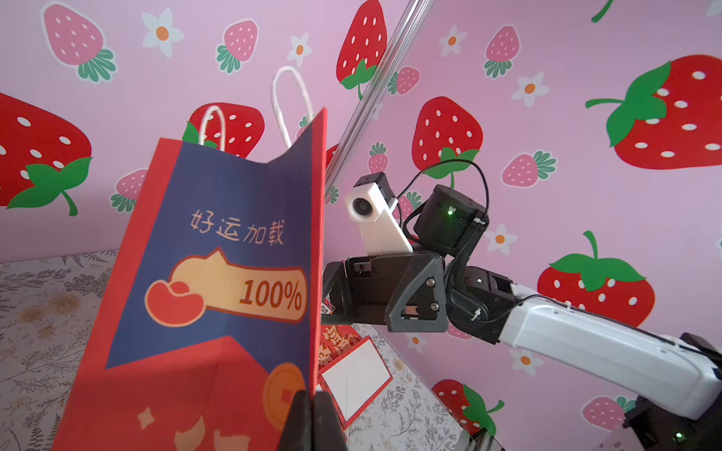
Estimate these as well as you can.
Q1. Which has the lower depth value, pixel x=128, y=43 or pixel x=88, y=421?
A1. Pixel x=88, y=421

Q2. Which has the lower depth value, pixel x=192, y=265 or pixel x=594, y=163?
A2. Pixel x=192, y=265

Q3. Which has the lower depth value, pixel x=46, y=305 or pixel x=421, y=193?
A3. Pixel x=46, y=305

